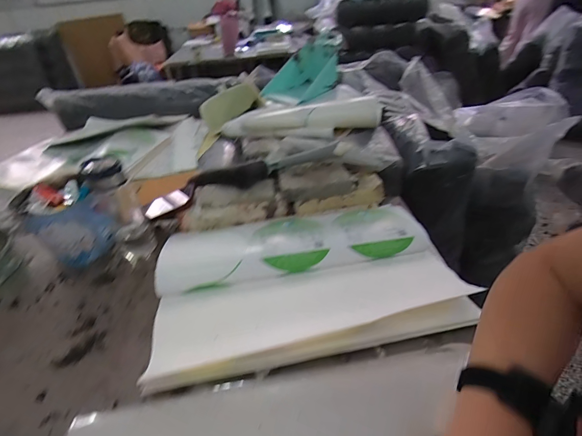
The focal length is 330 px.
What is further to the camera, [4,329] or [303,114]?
[303,114]

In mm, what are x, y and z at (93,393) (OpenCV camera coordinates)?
(-267, 237, 438)

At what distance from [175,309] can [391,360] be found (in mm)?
345

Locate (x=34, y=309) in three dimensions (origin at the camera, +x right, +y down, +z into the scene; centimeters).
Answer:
(-45.2, 16.2, 57.2)

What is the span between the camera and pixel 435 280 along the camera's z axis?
0.554m

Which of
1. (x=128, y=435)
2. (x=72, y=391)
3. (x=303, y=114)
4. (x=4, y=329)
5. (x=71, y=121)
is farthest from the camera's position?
(x=71, y=121)

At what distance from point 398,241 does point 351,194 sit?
0.159 metres

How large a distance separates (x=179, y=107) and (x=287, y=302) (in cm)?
104.2

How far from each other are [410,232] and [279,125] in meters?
0.430

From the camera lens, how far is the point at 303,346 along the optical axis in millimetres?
442

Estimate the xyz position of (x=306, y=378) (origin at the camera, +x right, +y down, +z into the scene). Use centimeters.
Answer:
(2.0, 21.4, 43.3)

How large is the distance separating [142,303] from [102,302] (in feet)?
0.244

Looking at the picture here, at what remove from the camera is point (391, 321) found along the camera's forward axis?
1.502 feet

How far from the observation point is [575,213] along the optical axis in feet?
5.172

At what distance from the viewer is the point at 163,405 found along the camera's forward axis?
399 mm

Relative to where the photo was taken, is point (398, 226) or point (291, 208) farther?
point (291, 208)

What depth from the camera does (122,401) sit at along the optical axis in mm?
427

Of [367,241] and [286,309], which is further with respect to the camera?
[367,241]

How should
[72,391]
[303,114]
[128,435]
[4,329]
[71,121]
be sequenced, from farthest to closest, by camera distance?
1. [71,121]
2. [303,114]
3. [4,329]
4. [72,391]
5. [128,435]

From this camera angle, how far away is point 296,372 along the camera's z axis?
43.5cm

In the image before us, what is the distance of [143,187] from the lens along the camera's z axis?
85.0 centimetres

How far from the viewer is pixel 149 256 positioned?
25.65 inches
